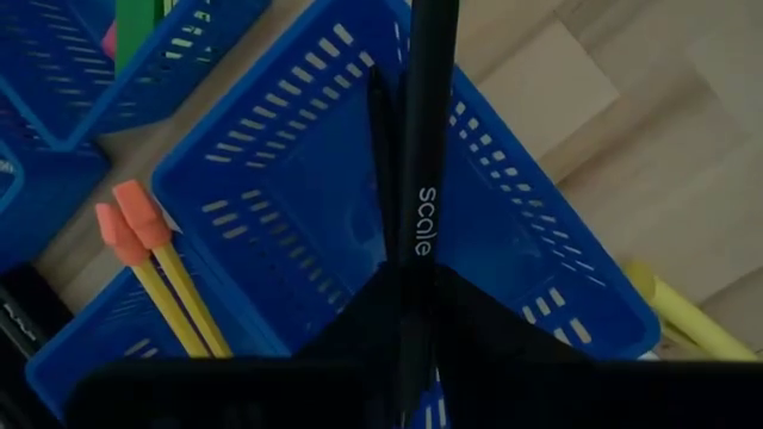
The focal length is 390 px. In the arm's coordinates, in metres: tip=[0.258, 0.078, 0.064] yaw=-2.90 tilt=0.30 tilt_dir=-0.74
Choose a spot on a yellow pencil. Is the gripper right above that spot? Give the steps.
Yellow pencil: pixel (141, 210)
Where the gripper would land: (433, 243)
Offset right in the image ≈ -0.095 m
Offset up in the image ≈ 0.020 m
Image right, in the arm's axes = (cos(yaw), sin(yaw)) = (cos(-2.90), sin(-2.90)) = (-0.971, -0.239)
Image up, in the arm's axes = (-sin(yaw), cos(yaw)) = (0.239, -0.971)
Move = offset right × image right + offset up × image up = -0.095 × (-0.971, -0.239) + 0.020 × (0.239, -0.971) = (0.097, 0.003) m
Target = tip + move = (0.258, 0.078) + (0.097, 0.003) = (0.355, 0.081) m
Distance to move = √(0.097² + 0.003²) = 0.097 m
Lined up (within 0.02 m)? 0.097 ≥ 0.02, so no
